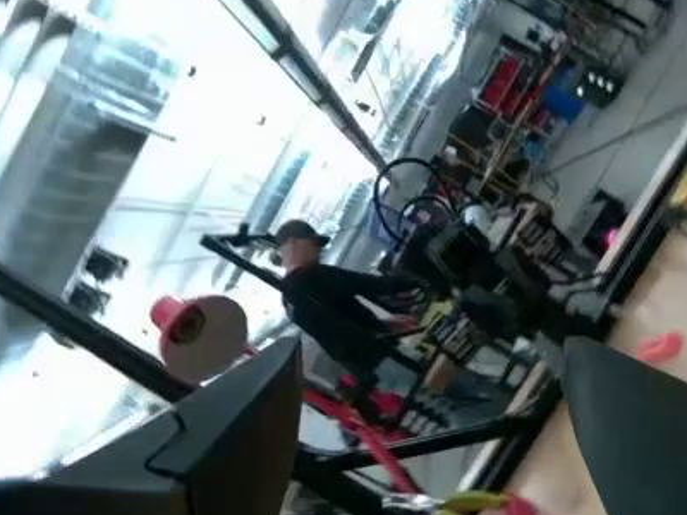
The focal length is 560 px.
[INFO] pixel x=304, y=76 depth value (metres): 3.7
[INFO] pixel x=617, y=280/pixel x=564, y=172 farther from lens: pixel x=564, y=172
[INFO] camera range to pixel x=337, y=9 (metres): 4.4
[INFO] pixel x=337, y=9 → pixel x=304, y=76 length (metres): 1.0
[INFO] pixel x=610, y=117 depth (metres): 4.9
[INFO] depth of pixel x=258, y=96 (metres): 3.9
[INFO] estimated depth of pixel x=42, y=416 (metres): 3.6
